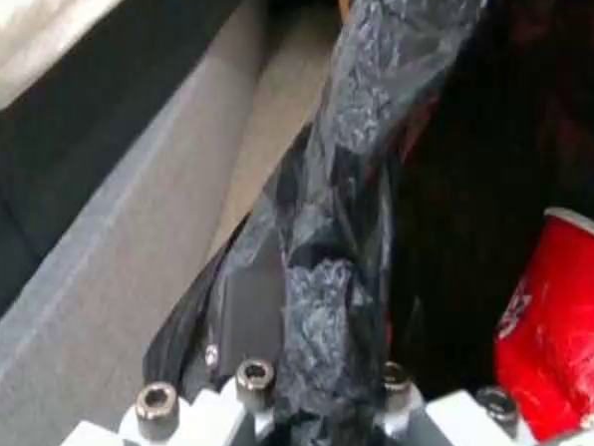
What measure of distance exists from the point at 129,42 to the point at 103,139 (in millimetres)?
92

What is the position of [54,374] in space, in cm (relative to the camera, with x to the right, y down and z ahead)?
(-22.8, 10.7, 43.2)

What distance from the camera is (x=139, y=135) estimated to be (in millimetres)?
576

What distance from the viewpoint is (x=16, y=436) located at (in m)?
0.398

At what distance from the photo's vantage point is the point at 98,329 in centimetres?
47.8

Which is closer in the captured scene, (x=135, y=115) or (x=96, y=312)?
(x=96, y=312)

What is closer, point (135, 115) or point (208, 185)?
point (135, 115)

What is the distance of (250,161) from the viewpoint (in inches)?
30.53

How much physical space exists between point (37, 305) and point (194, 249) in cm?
23.1

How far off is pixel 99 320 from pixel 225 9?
0.410 m

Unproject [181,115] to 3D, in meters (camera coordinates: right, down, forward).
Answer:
(-0.151, -0.105, 0.627)

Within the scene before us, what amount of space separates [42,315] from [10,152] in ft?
0.379

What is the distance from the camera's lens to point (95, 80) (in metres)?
0.510

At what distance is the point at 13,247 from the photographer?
0.431 m

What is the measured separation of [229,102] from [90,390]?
0.400m

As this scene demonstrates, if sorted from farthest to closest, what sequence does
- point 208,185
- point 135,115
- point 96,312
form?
point 208,185 > point 135,115 > point 96,312

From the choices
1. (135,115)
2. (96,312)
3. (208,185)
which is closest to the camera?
(96,312)

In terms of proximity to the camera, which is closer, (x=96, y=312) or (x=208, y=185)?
(x=96, y=312)

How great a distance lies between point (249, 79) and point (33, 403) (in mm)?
521

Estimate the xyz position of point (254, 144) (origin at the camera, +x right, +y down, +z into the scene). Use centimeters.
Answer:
(-7.1, -9.6, 80.1)

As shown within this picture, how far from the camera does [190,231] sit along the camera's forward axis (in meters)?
0.630

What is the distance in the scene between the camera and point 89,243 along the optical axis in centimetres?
47.9

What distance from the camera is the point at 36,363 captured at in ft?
1.363
